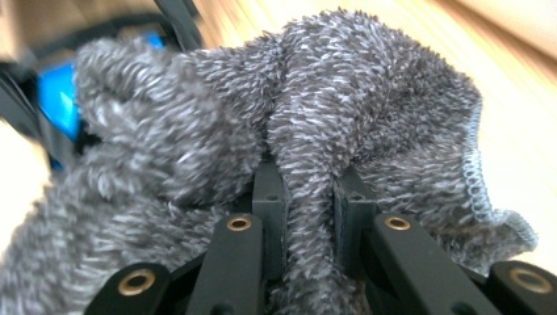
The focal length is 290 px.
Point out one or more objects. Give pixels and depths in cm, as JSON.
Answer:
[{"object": "grey fluffy cloth", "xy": [309, 138], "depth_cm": 8.7}]

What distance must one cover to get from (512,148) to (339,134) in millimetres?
98

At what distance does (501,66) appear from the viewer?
143 millimetres

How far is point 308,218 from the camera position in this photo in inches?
3.10

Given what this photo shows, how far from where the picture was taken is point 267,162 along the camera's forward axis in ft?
0.30

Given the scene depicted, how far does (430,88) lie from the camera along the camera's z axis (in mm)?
109

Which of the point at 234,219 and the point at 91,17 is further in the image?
the point at 91,17

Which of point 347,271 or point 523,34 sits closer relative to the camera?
point 347,271

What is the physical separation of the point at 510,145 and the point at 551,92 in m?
0.04

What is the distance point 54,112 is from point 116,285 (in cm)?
9.6

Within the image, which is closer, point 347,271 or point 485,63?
point 347,271

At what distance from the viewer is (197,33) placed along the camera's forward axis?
0.421 feet

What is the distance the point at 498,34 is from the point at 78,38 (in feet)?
0.67

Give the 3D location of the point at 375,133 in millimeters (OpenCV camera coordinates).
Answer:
(33, -8, 98)

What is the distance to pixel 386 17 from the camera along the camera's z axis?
0.508ft

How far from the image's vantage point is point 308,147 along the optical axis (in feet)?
0.28

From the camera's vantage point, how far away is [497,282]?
0.174ft

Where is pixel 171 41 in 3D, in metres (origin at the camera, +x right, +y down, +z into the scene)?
(-0.048, -0.052, 0.129)
